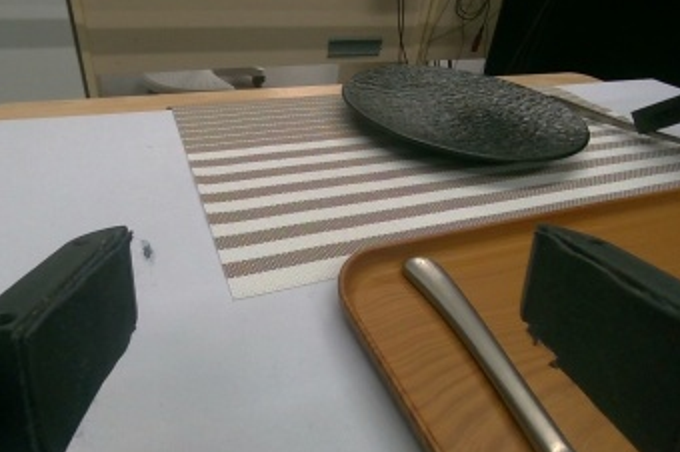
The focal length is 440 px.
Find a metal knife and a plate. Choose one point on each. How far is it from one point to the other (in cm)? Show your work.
Metal knife: at (485, 347), depth ≈ 18.1 cm
Plate: at (465, 113), depth ≈ 40.0 cm
Difference across the image ≈ 17.3 cm
Depth difference = 40.0 − 18.1 = 21.9 cm
Total distance = √(difference across the image² + depth difference²) = √(17.3² + 21.9²) = 27.9 cm
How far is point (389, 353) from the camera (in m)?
0.183
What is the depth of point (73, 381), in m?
0.069
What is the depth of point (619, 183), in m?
0.329
